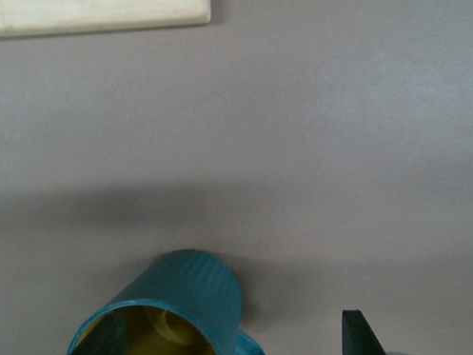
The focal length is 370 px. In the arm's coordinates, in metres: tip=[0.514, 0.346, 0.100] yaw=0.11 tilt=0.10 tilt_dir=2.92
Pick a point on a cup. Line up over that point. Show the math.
Cup: at (189, 297)
Going straight down, the gripper lands at: (254, 256)
Error right in the picture ≈ -0.026 m
Error up in the picture ≈ 0.000 m
Picture right, in the arm's axes = (cos(yaw), sin(yaw)) = (cos(0.11), sin(0.11)) = (0.994, 0.110)
Picture up, in the arm's axes = (-sin(yaw), cos(yaw)) = (-0.110, 0.994)
Move = error right × picture right + error up × picture up = -0.026 × (0.994, 0.110) + 0.000 × (-0.110, 0.994) = (-0.026, -0.003) m
Target = tip + move = (0.514, 0.346) + (-0.026, -0.003) = (0.488, 0.343) m
Distance to move = √((-0.026)² + (-0.003)²) = 0.026 m
Already lined up (within 0.02 m)? 0.026 ≥ 0.02, so no
